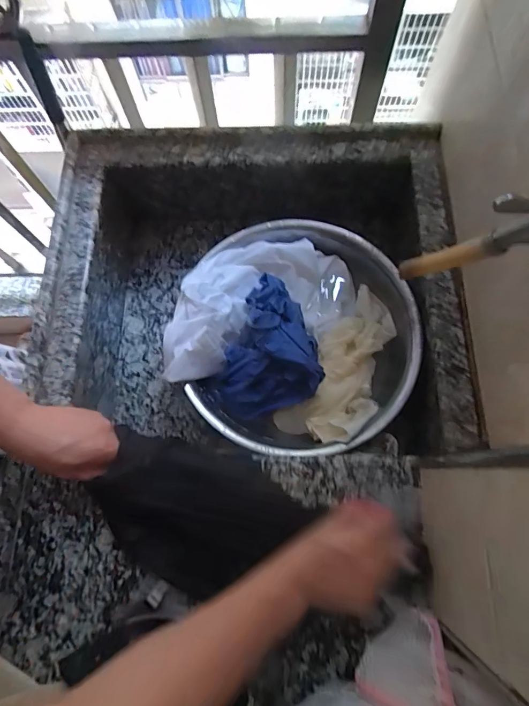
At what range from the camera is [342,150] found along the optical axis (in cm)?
60.0

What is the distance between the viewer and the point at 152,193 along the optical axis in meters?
0.690

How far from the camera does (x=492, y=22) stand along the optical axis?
533mm

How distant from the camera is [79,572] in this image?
1.438ft

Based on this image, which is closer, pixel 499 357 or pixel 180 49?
pixel 499 357

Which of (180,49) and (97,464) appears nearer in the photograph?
(97,464)

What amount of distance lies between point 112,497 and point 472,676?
38.4 cm

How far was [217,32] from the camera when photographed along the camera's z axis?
0.537 metres

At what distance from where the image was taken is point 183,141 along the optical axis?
23.60 inches

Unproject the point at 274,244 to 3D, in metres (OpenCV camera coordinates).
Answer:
(0.016, -0.167, 0.604)

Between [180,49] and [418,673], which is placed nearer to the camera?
[418,673]

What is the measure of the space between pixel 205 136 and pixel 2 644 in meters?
0.694

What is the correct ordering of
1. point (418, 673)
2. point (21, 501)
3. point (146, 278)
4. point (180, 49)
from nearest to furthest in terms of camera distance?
1. point (418, 673)
2. point (21, 501)
3. point (180, 49)
4. point (146, 278)

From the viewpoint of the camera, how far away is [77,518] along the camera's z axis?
45.4 cm

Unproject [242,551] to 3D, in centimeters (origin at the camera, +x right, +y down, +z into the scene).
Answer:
(-2.3, 21.2, 42.0)

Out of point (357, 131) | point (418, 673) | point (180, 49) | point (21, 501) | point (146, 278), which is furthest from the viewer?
point (146, 278)

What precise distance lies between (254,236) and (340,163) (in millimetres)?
172

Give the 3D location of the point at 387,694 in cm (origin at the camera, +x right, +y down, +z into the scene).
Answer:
(11.6, 32.3, 37.1)

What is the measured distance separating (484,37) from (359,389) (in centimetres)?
53.1

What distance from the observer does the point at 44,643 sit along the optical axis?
41.7cm

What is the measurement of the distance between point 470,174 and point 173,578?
646 millimetres

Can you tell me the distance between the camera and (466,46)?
58.6cm

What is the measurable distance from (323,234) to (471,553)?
0.472m
